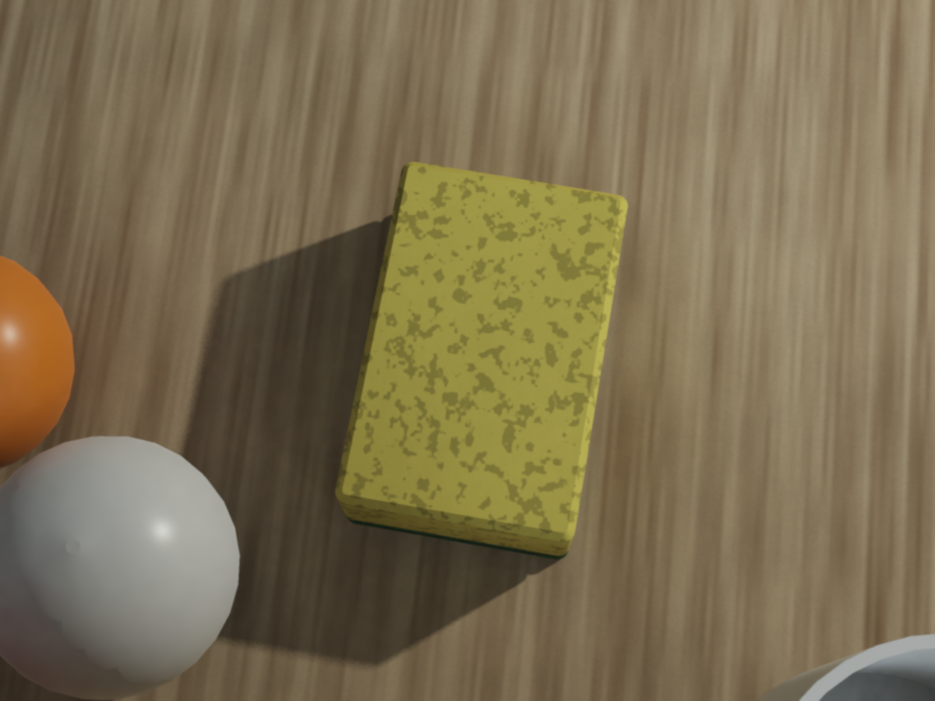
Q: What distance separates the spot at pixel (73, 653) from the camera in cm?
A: approximately 36.2 centimetres
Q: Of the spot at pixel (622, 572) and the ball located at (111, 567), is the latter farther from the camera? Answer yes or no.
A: no
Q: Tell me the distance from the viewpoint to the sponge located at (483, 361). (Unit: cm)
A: approximately 40.3 centimetres
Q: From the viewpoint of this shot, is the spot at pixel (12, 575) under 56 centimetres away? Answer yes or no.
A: yes
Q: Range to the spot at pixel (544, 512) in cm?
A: approximately 39.2 centimetres
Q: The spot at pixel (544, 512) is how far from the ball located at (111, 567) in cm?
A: approximately 10.9 centimetres
